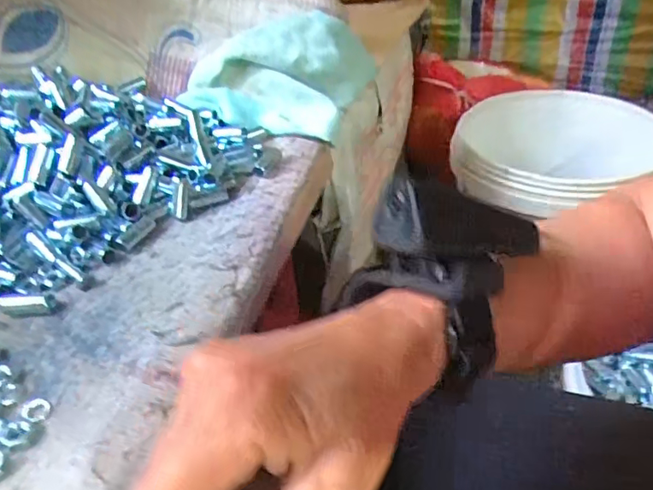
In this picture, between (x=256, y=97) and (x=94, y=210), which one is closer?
(x=94, y=210)

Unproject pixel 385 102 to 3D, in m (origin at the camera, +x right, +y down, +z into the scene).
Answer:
(0.094, -0.227, 0.853)

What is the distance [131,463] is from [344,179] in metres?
0.453

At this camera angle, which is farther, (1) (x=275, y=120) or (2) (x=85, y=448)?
(1) (x=275, y=120)

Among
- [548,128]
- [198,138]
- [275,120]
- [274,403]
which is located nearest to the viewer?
[274,403]

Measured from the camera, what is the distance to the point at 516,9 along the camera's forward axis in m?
1.236

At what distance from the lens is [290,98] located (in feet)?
1.821

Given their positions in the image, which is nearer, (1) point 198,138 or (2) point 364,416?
(2) point 364,416

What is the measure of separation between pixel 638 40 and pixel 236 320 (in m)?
1.160

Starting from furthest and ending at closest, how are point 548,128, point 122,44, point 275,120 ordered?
point 548,128 → point 122,44 → point 275,120

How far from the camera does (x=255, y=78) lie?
55.3 centimetres

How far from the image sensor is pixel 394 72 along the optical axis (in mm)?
919

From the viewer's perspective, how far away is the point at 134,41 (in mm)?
596

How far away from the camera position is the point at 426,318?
0.214 m

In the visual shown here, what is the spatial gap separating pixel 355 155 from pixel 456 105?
1.088 ft

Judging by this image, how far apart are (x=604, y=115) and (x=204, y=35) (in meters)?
0.667

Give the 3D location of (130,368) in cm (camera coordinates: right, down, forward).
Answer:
(-12.0, 7.5, 32.9)

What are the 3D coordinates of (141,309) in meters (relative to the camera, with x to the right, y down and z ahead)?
(-0.128, 0.044, 0.373)

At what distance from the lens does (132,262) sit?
0.414m

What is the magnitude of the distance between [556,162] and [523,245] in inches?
32.25

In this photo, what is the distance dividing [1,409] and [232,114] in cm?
33.4

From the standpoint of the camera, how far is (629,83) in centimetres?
117.5

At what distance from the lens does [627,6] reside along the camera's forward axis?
1094mm
